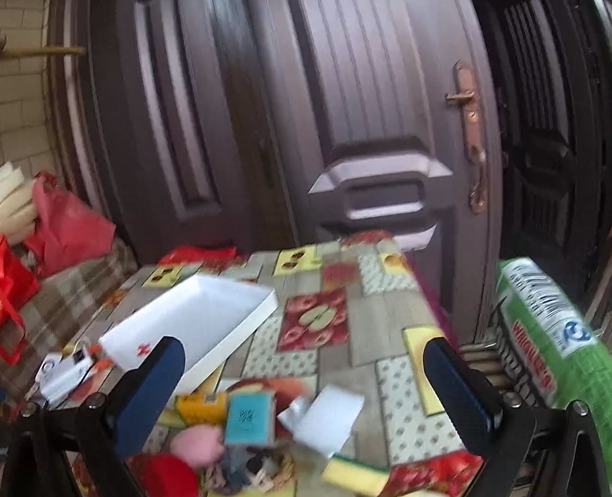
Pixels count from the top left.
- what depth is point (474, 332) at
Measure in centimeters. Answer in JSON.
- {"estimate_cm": 113.0}
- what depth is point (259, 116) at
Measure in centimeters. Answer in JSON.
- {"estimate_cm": 75.6}
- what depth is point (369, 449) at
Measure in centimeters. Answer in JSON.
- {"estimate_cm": 24.8}
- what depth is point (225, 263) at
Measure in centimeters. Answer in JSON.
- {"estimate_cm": 78.5}
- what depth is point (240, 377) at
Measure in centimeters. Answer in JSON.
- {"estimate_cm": 39.9}
